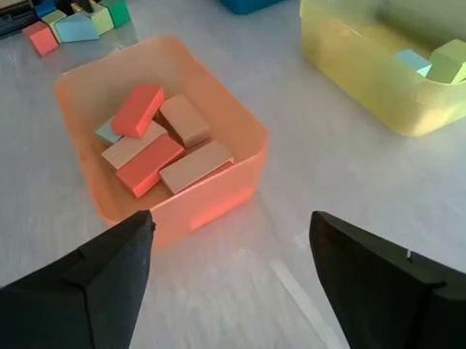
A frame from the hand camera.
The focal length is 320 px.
Should the hand be moved left or right to match up with the orange tray at (158, 62)?
Left.

How far forward along the gripper's axis does the red block at (139, 173) sit relative to the gripper's fingertips? [inches] Roughly is fine. Write numbers in words.
Six inches.

tool tip to the pale green block at (456, 57), in tool frame
[inches] Roughly is fine. Write numbers in words.
Right by nine inches / up by two inches / forward by eight inches.

Per the end effector's camera, does it need to go up or down to point at the orange tray at (158, 62)?
Up.

Align with the red block at (139, 173): left or right?
Left.

